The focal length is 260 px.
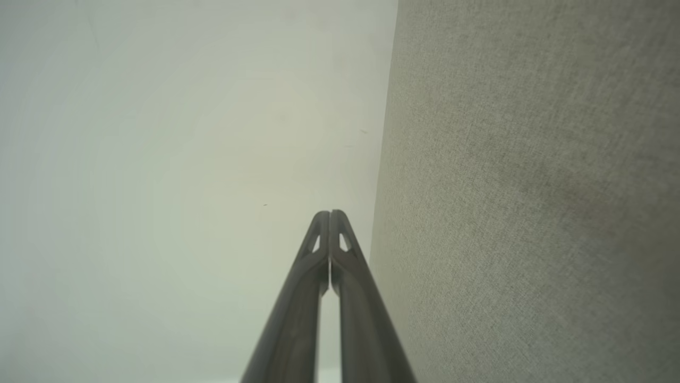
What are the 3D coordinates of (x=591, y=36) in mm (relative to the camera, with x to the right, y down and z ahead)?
(106, -74, 104)

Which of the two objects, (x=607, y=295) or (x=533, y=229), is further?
(x=533, y=229)

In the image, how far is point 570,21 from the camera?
11.2 cm

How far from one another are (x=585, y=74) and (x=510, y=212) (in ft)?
0.24

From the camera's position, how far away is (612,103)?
0.10m

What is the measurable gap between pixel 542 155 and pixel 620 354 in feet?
0.30

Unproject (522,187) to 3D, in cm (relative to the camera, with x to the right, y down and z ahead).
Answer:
(10.1, -1.4, 14.3)

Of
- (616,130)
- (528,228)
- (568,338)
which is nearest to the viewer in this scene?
(616,130)

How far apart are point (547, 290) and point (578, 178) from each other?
0.06 m

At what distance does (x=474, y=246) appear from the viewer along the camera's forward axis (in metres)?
0.18

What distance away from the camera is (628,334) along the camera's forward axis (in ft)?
0.31

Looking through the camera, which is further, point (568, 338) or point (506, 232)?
point (506, 232)

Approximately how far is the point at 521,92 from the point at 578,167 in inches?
2.17

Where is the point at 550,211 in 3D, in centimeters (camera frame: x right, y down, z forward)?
(10.4, 0.0, 12.7)

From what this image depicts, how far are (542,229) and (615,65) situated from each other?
0.08 m

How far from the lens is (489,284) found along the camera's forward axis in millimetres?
170

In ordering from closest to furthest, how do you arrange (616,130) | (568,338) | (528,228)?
1. (616,130)
2. (568,338)
3. (528,228)

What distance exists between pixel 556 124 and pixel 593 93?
0.02m

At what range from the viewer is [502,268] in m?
0.16

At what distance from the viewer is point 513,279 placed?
0.491ft

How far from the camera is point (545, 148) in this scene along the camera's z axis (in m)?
0.13

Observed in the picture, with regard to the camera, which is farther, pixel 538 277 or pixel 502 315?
pixel 502 315

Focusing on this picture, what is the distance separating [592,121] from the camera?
106mm
